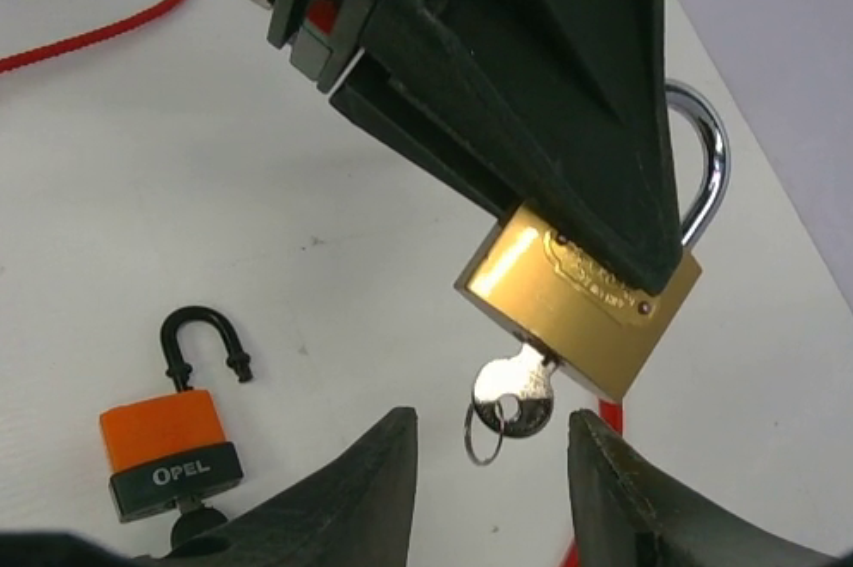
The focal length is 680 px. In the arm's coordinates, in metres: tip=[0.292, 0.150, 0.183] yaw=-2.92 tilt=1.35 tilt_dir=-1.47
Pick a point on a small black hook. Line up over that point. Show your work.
Small black hook: at (181, 370)
Spot straight below the gripper: (491, 426)
Offset right in the image ≈ -0.059 m
Offset up in the image ≈ 0.064 m
Image right, in the arm's axes = (cos(yaw), sin(yaw)) = (cos(-2.92), sin(-2.92)) = (-0.976, -0.220)
Image up, in the arm's axes = (-sin(yaw), cos(yaw)) = (0.220, -0.976)
Move = offset right × image right + offset up × image up = -0.059 × (-0.976, -0.220) + 0.064 × (0.220, -0.976) = (0.072, -0.049) m
Goal = tip + move = (0.292, 0.150) + (0.072, -0.049) = (0.364, 0.101) m
Length of the move = √(0.072² + (-0.049)²) = 0.087 m
Lined up to begin with (within 0.02 m)? 0.087 ≥ 0.02, so no
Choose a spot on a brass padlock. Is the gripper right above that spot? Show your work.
Brass padlock: at (578, 318)
Spot straight below the gripper: (491, 426)
Offset right in the image ≈ 0.009 m
Offset up in the image ≈ 0.019 m
Image right, in the arm's axes = (cos(yaw), sin(yaw)) = (cos(-2.92), sin(-2.92)) = (-0.976, -0.220)
Image up, in the arm's axes = (-sin(yaw), cos(yaw)) = (0.220, -0.976)
Move = offset right × image right + offset up × image up = 0.009 × (-0.976, -0.220) + 0.019 × (0.220, -0.976) = (-0.005, -0.021) m
Goal = tip + move = (0.292, 0.150) + (-0.005, -0.021) = (0.287, 0.129) m
Length of the move = √((-0.005)² + (-0.021)²) = 0.022 m
Lined up (within 0.02 m)? 0.022 ≥ 0.02, so no
